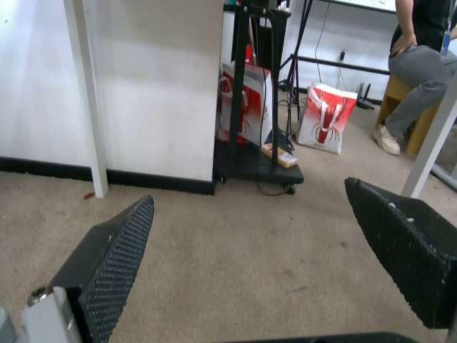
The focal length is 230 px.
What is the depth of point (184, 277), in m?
0.674
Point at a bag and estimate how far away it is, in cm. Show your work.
Location: (331, 105)
Endpoints: (304, 112), (346, 123)
Apparent size = √((346 − 304)² + (123 − 112)²) = 43 px
Actual size ≈ 26.2 cm
Distance = focal length × actual size / apparent size = 230 × 26.2 / 43 = 140.1 cm
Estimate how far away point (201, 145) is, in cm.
92.5
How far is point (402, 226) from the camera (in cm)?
8.1
